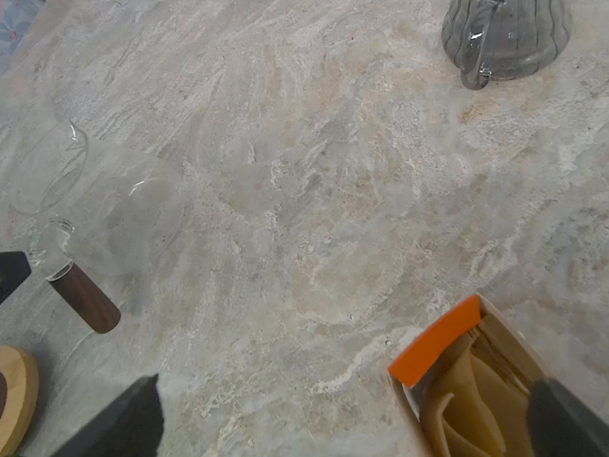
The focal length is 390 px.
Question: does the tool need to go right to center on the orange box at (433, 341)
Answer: yes

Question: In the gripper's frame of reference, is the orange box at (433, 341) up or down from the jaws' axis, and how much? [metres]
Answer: 0.055 metres down

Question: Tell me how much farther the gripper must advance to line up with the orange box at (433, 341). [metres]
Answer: approx. 0.064 metres

